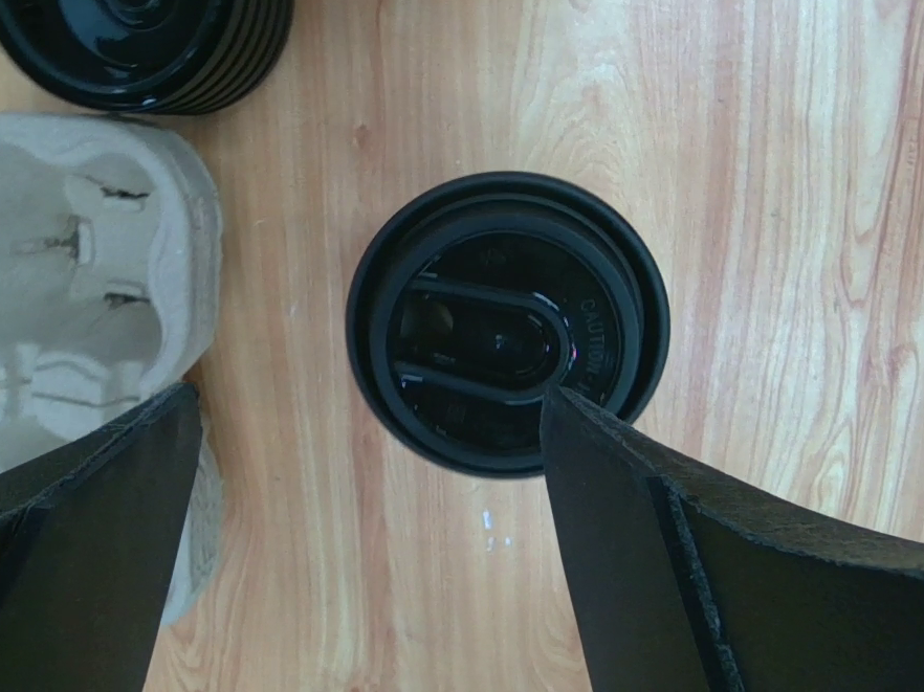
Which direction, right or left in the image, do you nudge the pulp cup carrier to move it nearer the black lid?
right

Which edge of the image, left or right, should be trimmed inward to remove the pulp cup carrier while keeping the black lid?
left

